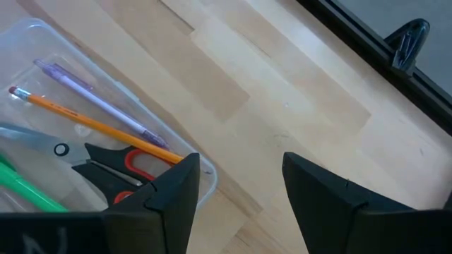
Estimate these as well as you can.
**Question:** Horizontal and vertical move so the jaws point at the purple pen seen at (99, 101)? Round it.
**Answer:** Jog 13 centimeters left and 0 centimeters up.

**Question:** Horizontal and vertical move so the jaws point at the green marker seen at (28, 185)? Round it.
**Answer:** Jog 17 centimeters left and 5 centimeters down.

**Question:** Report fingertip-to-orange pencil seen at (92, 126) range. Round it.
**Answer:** Something like 16 centimeters.

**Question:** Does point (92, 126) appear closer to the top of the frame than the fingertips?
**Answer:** Yes.

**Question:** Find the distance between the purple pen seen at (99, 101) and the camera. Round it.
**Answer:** 22 centimeters, roughly.

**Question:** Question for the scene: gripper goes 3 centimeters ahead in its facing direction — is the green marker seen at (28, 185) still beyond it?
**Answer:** Yes.

